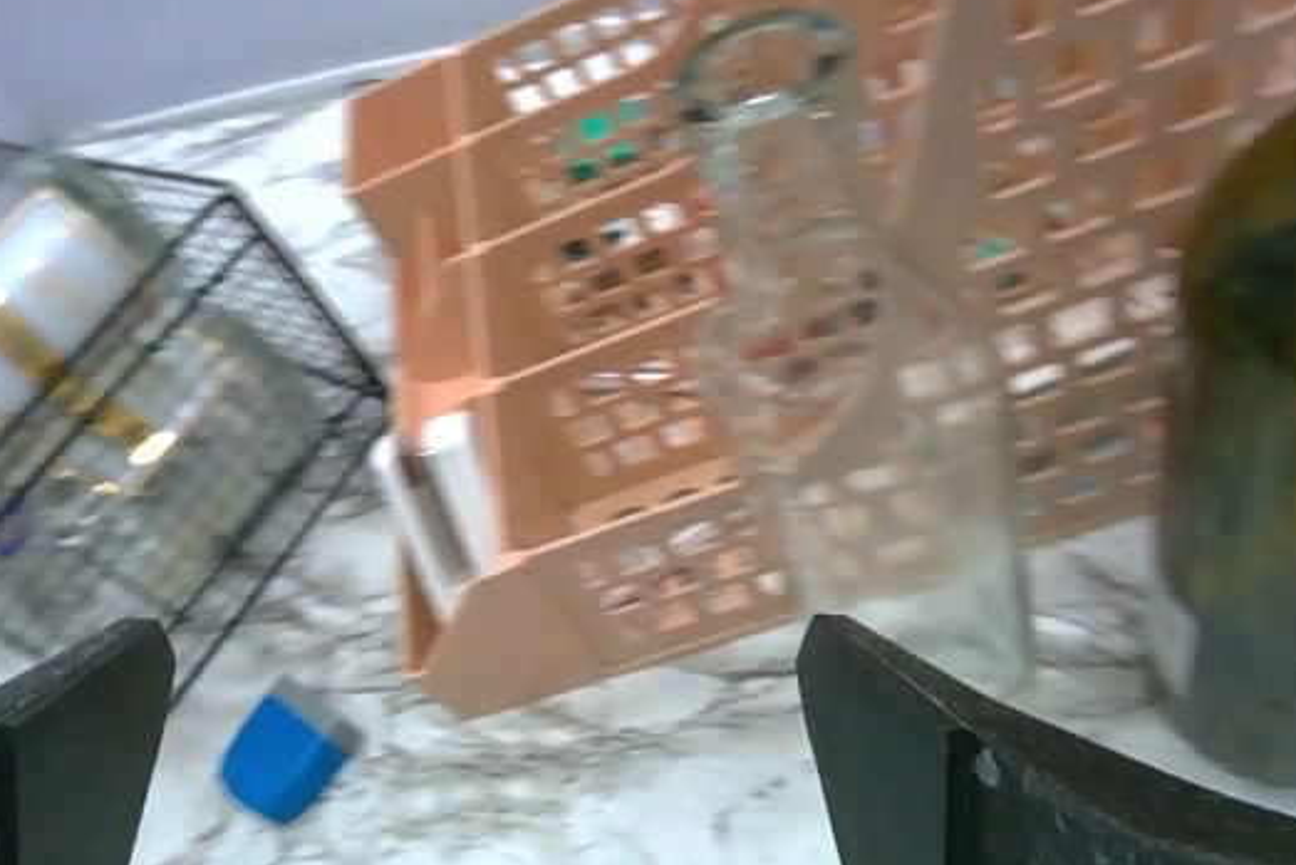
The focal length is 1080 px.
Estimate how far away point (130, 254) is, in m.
0.42
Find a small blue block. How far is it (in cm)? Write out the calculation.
Position in the image: (291, 749)
Edge pixels: (245, 804), (324, 705)
Size in pixels = sqrt((324 - 245)**2 + (804 - 705)**2) = 127 px
Physical size ~ 4.9 cm
Distance = focal length * physical size / size in pixels = 1080 * 4.9 / 127 = 41.7 cm
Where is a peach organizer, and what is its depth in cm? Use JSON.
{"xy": [1094, 35], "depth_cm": 22.6}
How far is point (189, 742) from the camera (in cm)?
48.3
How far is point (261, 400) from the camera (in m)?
0.50
